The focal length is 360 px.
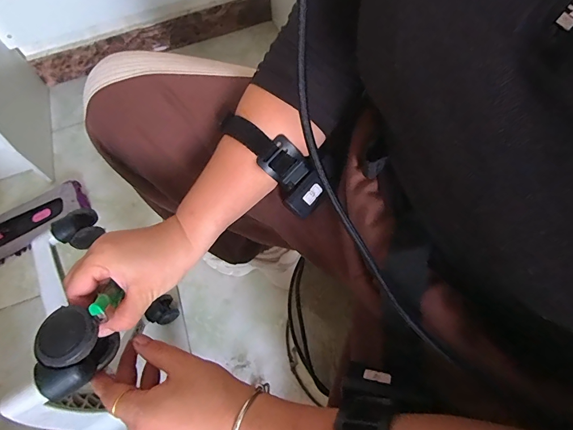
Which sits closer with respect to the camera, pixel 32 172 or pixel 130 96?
pixel 130 96

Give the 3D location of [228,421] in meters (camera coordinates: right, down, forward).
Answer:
(-0.042, 0.150, 0.263)

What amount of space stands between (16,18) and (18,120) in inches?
11.54

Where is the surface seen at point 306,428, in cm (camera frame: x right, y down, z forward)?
(1.3, 14.6, 24.7)

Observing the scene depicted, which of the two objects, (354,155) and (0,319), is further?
(0,319)

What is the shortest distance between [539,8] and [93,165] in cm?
104.4

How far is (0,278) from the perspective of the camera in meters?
0.844

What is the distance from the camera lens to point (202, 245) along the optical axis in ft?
1.087

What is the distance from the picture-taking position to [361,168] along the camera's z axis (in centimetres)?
32.2

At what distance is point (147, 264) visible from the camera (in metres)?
0.311

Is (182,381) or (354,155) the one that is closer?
(182,381)

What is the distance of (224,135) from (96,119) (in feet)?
0.556

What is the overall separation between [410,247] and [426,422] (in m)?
0.117

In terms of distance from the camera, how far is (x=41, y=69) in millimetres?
1076

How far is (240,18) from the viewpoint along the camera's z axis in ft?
3.852

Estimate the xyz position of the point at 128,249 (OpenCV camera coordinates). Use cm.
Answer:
(-13.5, 2.9, 30.8)

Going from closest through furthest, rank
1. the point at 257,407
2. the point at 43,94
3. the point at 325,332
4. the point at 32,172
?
the point at 257,407, the point at 325,332, the point at 32,172, the point at 43,94

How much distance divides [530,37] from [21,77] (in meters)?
1.309

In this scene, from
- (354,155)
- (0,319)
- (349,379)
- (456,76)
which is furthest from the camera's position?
(0,319)

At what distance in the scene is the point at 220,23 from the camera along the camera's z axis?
1162mm

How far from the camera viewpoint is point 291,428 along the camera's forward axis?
249mm

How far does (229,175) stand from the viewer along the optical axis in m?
0.332

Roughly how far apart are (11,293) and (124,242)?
0.730 meters
